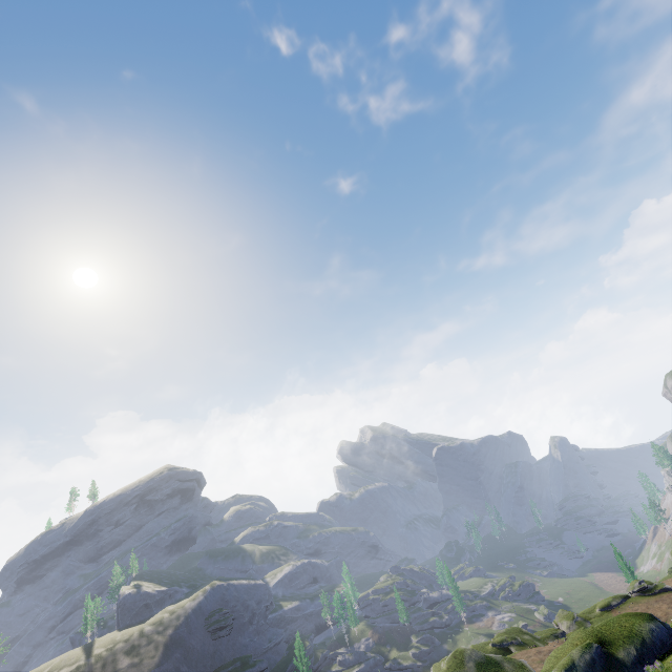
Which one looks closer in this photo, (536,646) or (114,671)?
(536,646)

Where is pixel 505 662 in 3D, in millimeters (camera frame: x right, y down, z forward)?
(15495, 29792, 30703)

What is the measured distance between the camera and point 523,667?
98.5 feet

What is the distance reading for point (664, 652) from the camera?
986 inches

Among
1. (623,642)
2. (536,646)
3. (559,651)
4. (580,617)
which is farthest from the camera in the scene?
(580,617)

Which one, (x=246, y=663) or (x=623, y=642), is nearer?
(x=623, y=642)

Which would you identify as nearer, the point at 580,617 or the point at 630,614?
the point at 630,614

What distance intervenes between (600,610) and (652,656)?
124ft

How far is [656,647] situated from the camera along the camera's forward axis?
25.2m

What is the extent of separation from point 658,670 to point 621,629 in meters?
2.87

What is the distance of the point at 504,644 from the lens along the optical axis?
153 feet

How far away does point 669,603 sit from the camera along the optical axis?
162ft

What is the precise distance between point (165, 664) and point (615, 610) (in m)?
88.9

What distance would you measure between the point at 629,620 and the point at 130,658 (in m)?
95.7

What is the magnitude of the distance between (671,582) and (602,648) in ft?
184

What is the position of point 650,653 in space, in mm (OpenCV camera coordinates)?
(23442, 23677, 25047)

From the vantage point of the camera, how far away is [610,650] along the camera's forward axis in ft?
85.4

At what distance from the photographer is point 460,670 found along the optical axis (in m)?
30.4

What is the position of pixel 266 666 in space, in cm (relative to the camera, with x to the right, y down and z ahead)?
(-1624, 7678, 7812)

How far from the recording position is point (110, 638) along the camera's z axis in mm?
78750

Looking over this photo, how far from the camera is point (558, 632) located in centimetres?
4966

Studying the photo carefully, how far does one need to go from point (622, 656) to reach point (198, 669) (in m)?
90.1

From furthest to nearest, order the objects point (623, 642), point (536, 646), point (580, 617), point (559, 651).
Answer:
point (580, 617), point (536, 646), point (559, 651), point (623, 642)
